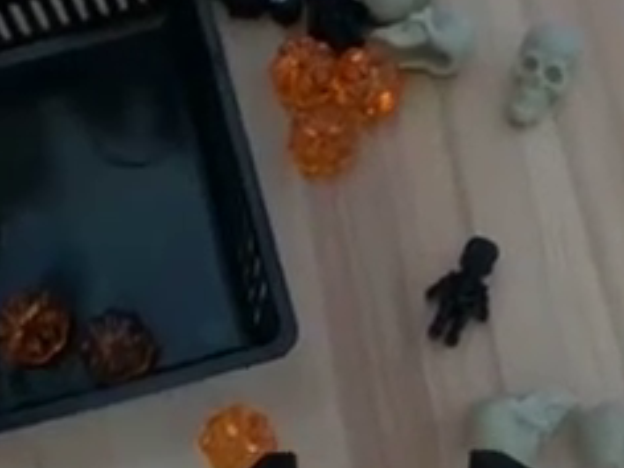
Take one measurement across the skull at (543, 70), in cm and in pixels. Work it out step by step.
Real size ≈ 3.3 cm
Edge pixels: (526, 125), (559, 25)
Apparent size = √((559 - 526)² + (125 - 25)²) = 105 px
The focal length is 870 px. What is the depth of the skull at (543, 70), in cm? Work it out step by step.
Depth = focal length · real size / apparent size = 870 · 3.3 / 105 = 27.3 cm
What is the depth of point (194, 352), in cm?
27.5
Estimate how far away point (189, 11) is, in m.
0.264
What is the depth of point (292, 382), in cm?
27.4
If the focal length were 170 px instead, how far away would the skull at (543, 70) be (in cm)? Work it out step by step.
Depth = focal length · real size / apparent size = 170 · 3.3 / 105 = 5.3 cm
